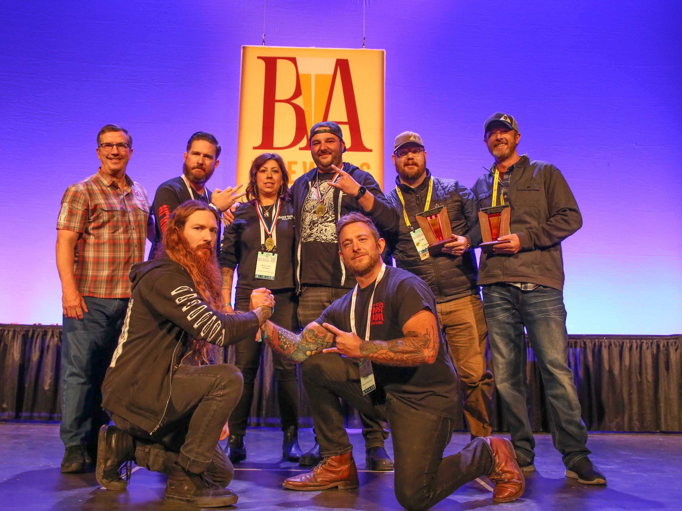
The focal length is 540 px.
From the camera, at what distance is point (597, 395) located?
394 cm

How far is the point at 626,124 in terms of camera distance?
188 inches

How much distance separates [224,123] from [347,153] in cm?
118

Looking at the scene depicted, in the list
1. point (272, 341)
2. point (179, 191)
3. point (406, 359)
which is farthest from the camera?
point (179, 191)

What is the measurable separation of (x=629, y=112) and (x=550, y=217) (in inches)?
110

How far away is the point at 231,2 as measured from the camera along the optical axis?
4.80 metres

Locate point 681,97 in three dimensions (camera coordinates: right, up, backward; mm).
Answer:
(3022, 1402, -4848)

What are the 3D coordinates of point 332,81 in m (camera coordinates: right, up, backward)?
(-0.07, 1.43, -4.40)

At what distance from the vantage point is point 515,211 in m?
2.74

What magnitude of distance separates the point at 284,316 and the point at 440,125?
2.67 meters

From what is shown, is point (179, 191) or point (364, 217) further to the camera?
point (179, 191)

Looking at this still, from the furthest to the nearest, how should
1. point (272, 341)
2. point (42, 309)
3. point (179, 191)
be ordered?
point (42, 309) > point (179, 191) > point (272, 341)

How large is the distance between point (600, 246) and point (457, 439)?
7.10ft

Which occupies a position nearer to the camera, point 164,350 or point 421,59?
point 164,350

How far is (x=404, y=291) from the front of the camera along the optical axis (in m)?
2.10

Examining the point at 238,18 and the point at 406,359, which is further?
the point at 238,18

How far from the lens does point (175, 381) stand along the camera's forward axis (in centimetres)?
204

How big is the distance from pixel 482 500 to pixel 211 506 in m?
1.01

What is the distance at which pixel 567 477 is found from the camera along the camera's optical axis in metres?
2.46

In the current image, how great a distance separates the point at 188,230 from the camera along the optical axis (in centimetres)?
217

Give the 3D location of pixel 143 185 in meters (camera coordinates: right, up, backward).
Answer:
(-1.67, 0.60, -4.51)

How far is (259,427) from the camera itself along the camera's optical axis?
13.1 feet

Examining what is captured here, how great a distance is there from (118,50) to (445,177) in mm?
3093
